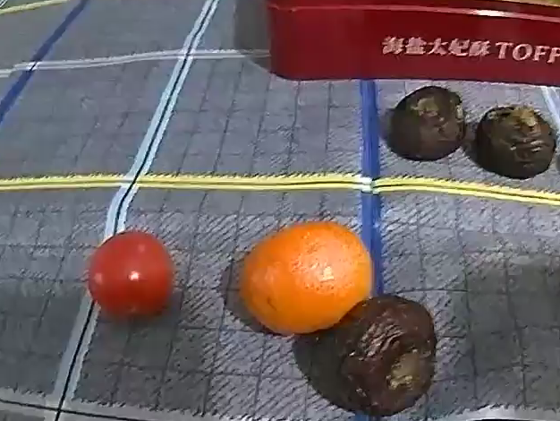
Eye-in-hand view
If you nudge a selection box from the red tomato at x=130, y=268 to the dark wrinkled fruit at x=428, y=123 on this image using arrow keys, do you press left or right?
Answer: right
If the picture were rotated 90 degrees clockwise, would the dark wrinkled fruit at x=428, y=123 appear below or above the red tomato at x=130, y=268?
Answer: below
